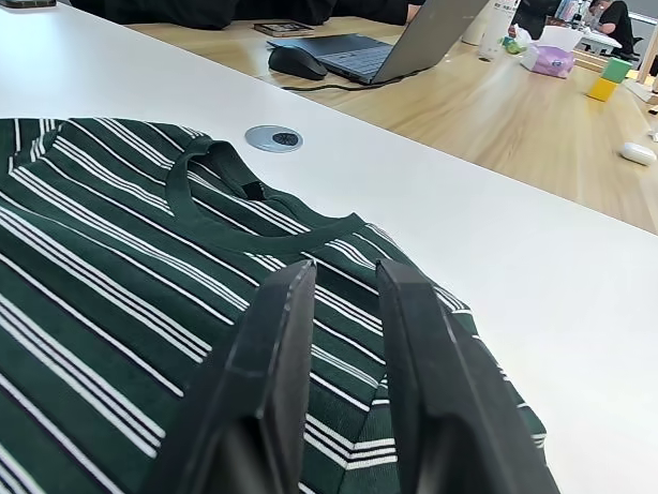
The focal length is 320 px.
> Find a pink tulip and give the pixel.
Can't see any pink tulip
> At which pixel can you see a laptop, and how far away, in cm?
<408, 39>, 55 centimetres
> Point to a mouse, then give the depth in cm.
<296, 62>, 54 centimetres
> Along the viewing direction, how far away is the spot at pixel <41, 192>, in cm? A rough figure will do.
23
